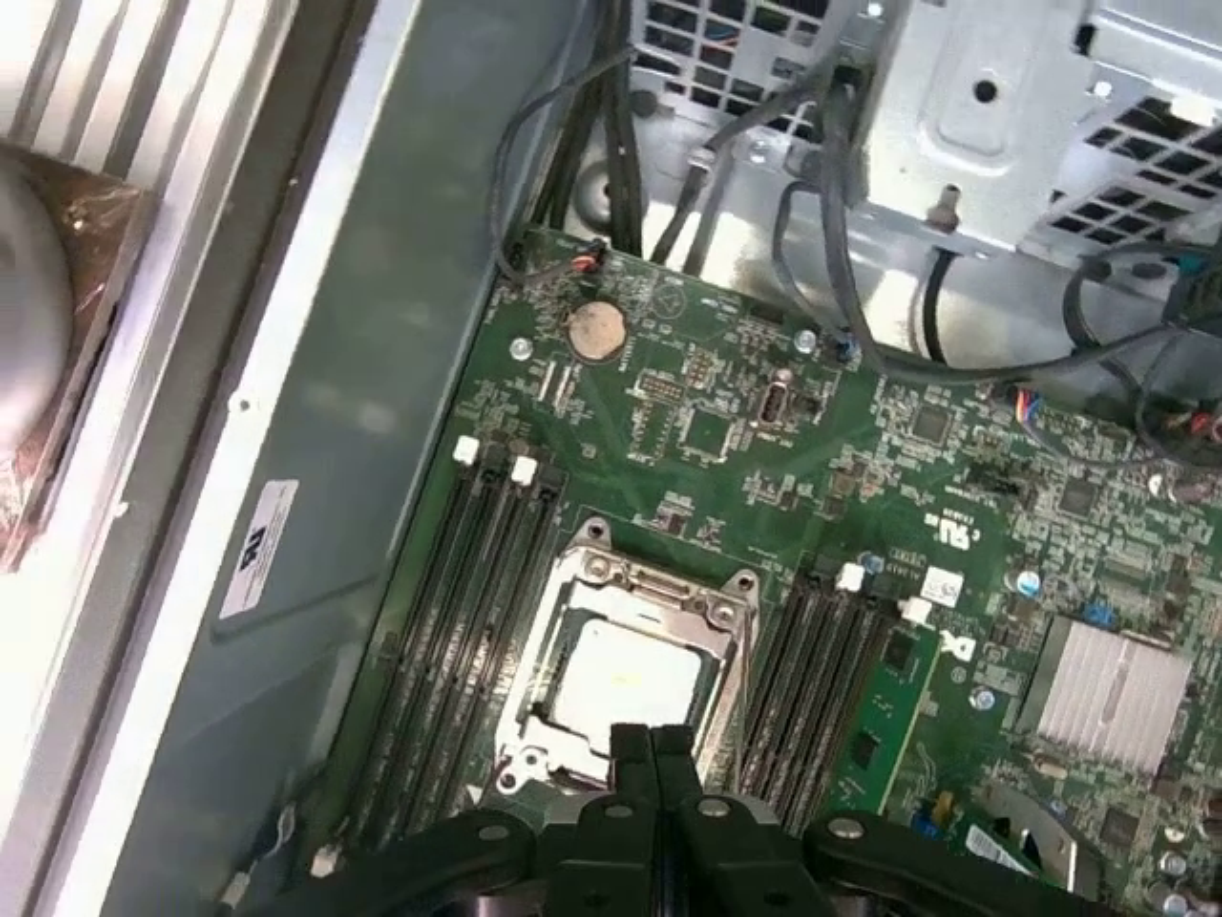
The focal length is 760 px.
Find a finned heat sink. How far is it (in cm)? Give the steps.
Pixel: (1110, 694)
Edge pixels: (1050, 677), (1174, 718)
Size in the image = √((1174 − 1050)² + (718 − 677)²) = 131 px
Real size ≈ 4.5 cm
Distance = focal length × real size / size in the image = 760 × 4.5 / 131 = 26.1 cm
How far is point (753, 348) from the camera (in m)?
0.269
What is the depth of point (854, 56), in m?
0.217
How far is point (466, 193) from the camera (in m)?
0.215
